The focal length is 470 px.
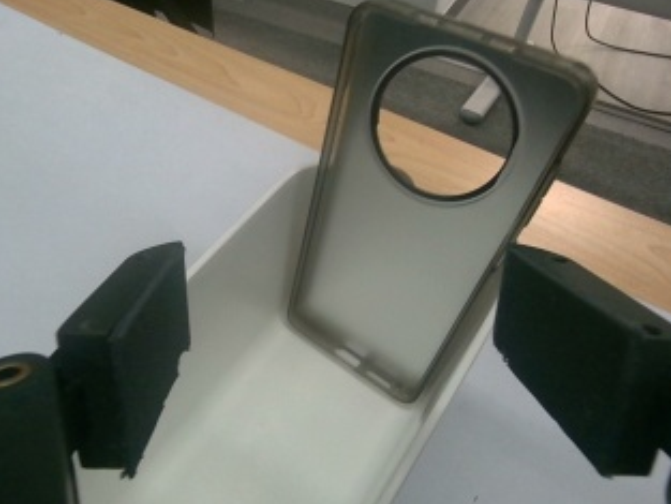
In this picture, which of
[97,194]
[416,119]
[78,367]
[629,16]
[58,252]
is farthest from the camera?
[629,16]

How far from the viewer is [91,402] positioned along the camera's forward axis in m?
0.065

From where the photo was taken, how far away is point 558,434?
0.768 feet

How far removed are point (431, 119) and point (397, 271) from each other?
130.1cm

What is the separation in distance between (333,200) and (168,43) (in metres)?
0.368

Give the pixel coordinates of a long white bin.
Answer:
[243,236]

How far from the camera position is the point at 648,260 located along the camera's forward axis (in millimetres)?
332

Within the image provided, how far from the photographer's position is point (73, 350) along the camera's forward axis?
0.063 m

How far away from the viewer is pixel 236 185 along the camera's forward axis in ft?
1.056

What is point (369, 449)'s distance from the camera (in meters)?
0.222

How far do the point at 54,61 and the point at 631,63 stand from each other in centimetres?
182.0

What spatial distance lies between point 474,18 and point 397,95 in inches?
22.88

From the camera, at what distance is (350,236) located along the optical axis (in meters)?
0.207

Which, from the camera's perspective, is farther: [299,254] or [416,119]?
[416,119]

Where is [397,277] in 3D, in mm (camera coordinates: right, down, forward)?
(26, 11, 204)

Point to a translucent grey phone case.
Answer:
[429,241]

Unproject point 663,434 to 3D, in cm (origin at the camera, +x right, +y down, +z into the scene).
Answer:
(4.9, 2.7, 7.4)

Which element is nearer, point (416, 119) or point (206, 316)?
point (206, 316)

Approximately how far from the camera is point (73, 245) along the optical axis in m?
0.283
